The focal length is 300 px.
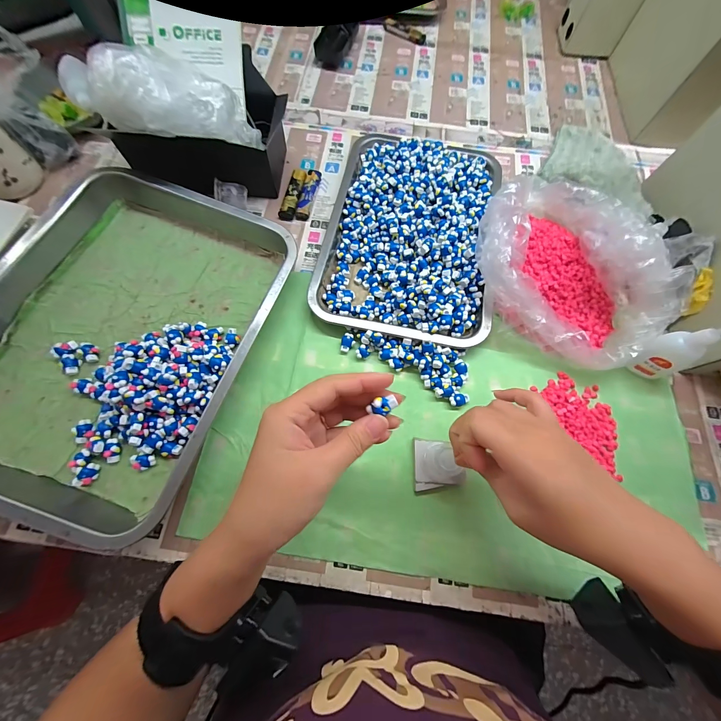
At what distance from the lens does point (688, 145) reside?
38.4cm

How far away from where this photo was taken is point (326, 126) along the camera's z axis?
18.67 inches

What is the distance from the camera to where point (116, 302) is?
1.150 ft

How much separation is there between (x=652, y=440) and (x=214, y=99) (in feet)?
1.954

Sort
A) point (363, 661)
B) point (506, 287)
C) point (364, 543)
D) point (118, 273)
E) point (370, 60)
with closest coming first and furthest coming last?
1. point (363, 661)
2. point (364, 543)
3. point (506, 287)
4. point (118, 273)
5. point (370, 60)

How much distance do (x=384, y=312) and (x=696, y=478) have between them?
0.361m

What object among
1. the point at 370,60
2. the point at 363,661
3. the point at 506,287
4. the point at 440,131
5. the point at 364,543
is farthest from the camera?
the point at 370,60

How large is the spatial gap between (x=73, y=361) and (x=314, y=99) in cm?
51.3

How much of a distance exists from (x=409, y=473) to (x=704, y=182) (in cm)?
48.8

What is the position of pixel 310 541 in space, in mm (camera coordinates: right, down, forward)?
(-47, 169, 283)

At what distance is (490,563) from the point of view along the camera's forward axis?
27.8 cm

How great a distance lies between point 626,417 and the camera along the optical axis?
327 mm

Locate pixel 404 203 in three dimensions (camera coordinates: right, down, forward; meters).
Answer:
(0.056, -0.200, 0.387)

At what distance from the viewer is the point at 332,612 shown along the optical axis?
0.297 metres

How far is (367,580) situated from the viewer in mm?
273

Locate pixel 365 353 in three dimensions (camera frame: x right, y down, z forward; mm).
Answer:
(5, -8, 338)

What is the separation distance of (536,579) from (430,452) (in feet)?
0.463

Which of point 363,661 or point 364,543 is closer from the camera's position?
point 363,661

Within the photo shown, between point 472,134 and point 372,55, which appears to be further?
point 372,55

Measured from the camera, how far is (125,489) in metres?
0.291

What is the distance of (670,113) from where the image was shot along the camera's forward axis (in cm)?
42.6

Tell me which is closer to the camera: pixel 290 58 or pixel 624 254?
pixel 624 254

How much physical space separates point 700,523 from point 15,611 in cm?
152.4
